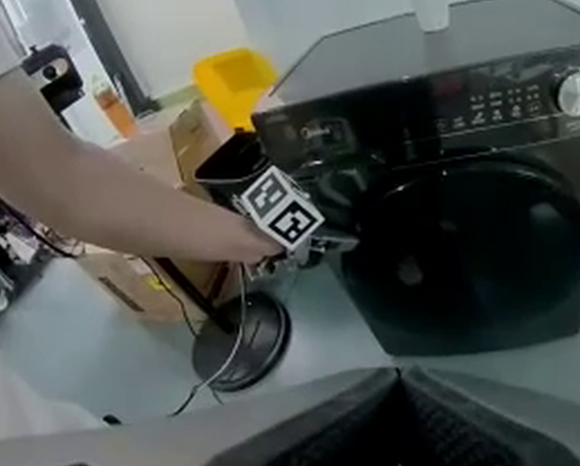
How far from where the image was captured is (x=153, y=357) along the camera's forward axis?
153.4cm

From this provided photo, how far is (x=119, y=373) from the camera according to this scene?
157.0 cm

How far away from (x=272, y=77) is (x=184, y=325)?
43.76 inches

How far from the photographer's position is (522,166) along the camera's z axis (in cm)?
41.4

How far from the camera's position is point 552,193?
1.349 ft

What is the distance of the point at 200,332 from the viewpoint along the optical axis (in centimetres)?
142.9

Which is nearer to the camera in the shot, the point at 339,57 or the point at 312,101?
the point at 312,101

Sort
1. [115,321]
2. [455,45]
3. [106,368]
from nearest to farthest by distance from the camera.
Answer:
[455,45]
[106,368]
[115,321]

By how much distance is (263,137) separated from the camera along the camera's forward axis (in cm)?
55.4

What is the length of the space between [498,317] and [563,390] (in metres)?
0.329

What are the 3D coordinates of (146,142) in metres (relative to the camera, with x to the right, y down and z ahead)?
(-0.634, -0.378, 1.490)

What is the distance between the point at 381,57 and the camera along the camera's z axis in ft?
1.649

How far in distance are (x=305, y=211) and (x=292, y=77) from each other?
306mm

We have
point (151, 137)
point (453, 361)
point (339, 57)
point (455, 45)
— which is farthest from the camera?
point (151, 137)

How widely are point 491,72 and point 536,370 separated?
847 mm

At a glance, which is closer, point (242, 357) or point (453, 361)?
point (453, 361)

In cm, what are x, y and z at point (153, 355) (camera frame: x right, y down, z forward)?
(-62.6, 53.8, 154.2)

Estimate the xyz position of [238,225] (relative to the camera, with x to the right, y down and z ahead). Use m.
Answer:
(-0.071, -0.010, 0.486)

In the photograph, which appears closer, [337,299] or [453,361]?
[453,361]

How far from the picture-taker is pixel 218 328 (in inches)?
54.92

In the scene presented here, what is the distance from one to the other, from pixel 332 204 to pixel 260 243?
171 mm

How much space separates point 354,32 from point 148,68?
4.540 ft

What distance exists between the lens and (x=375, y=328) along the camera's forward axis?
907 mm
